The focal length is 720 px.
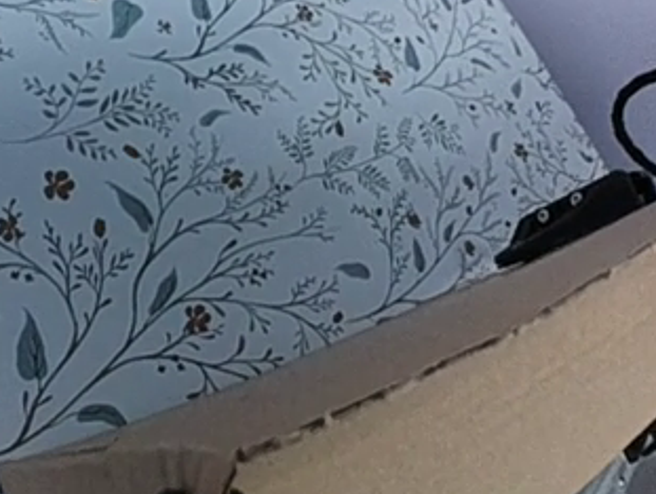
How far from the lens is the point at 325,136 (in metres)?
0.462

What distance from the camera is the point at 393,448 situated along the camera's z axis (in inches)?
5.82

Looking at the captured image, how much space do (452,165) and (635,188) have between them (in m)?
0.224

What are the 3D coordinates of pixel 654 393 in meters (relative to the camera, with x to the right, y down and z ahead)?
(0.103, 0.047, 0.209)

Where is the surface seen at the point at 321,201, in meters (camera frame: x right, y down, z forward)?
(-0.004, -0.028, 0.439)

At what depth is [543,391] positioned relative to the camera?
176 millimetres

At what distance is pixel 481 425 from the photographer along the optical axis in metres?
0.163

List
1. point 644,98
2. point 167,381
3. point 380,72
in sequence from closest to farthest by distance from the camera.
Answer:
point 167,381 < point 380,72 < point 644,98

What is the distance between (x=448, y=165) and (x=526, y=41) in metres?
0.257

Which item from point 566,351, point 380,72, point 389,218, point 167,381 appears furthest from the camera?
point 380,72

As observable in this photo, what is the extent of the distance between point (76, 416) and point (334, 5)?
0.359m

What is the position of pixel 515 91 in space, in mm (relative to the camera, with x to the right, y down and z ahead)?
(178, -140, 650)

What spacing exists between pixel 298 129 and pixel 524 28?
17.18 inches

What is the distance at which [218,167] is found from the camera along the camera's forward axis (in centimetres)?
39.7

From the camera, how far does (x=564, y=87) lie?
77.1cm

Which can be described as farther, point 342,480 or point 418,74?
point 418,74

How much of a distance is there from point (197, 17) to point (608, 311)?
0.324 metres

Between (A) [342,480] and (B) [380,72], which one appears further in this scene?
(B) [380,72]

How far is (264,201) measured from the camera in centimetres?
41.0

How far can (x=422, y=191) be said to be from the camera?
507 millimetres

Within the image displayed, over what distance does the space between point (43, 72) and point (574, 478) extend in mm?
309

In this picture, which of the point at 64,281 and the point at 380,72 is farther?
the point at 380,72

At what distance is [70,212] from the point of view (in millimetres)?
331
